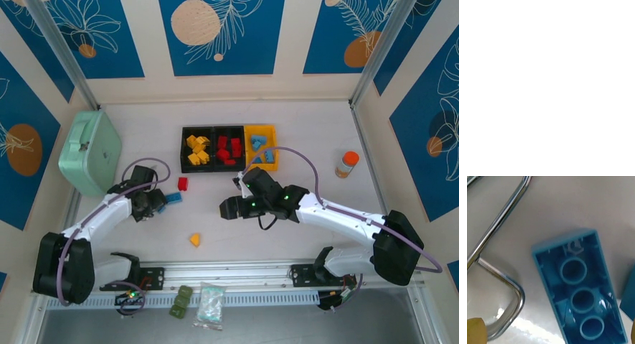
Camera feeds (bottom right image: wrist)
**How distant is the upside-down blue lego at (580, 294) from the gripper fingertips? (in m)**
Approximately 0.020 metres.

